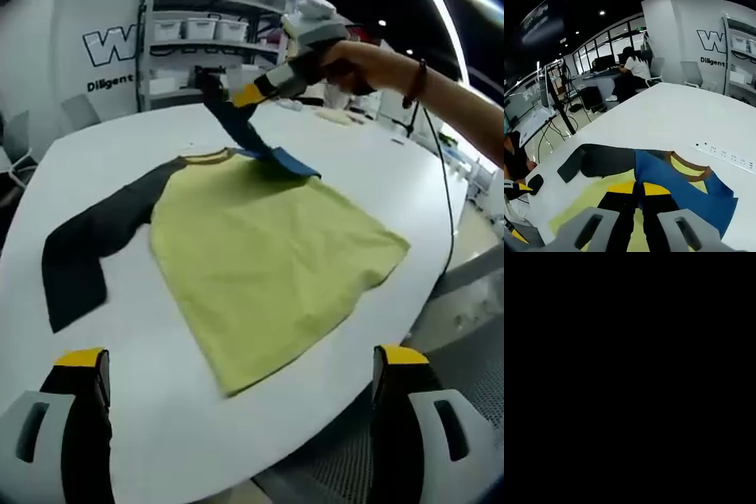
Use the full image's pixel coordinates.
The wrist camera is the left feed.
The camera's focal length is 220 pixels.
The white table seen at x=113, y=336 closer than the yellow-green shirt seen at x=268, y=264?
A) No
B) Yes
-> B
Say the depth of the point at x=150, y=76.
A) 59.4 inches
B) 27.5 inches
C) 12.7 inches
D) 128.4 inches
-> A
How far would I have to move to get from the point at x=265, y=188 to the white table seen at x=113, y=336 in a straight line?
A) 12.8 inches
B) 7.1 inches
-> A
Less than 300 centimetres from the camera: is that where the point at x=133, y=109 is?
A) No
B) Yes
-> B
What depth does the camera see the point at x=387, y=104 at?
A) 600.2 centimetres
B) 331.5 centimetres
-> B
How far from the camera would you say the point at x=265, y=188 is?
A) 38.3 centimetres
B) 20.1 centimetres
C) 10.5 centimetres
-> A
